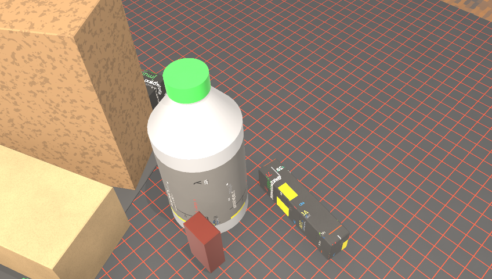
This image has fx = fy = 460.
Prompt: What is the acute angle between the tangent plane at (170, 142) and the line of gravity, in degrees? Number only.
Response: 35

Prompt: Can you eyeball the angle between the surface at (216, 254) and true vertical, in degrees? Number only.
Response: 0

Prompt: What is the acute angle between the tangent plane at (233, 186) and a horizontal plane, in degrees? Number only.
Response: 90

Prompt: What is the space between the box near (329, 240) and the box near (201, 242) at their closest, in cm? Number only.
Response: 7

